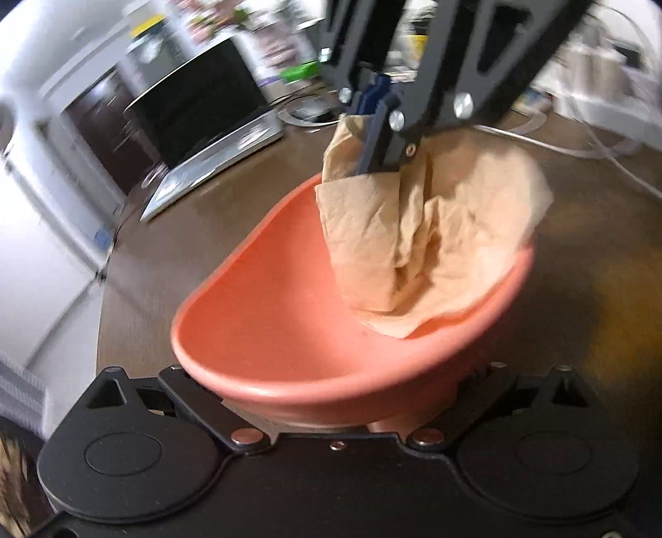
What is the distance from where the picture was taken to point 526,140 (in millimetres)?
258

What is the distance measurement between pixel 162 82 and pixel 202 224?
17.68 inches

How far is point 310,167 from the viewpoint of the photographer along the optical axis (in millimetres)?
380

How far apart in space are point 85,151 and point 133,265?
4039 mm

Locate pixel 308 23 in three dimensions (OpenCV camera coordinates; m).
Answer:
(-0.058, -0.514, 0.478)

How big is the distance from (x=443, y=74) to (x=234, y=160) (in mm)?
508

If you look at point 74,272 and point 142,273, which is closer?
point 142,273

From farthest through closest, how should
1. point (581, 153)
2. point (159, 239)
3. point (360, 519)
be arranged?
1. point (159, 239)
2. point (581, 153)
3. point (360, 519)

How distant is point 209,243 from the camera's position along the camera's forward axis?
0.35m

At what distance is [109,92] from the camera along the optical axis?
99.13 inches

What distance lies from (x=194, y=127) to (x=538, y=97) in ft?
2.31

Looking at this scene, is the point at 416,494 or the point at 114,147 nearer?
the point at 416,494

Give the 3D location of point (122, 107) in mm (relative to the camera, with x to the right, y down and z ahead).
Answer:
(-2657, -2062, 2716)

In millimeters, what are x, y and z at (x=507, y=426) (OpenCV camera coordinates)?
(39, 35, 56)

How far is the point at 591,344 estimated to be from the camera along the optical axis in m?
0.12

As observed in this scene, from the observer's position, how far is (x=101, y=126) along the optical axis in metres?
2.72

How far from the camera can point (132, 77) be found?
249.2cm

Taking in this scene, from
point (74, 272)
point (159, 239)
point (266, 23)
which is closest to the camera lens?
point (159, 239)

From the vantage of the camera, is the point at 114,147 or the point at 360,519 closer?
the point at 360,519

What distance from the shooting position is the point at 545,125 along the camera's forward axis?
26.5 cm

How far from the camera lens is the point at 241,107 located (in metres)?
0.63

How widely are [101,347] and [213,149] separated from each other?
0.48 metres

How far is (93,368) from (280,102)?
2.21 m
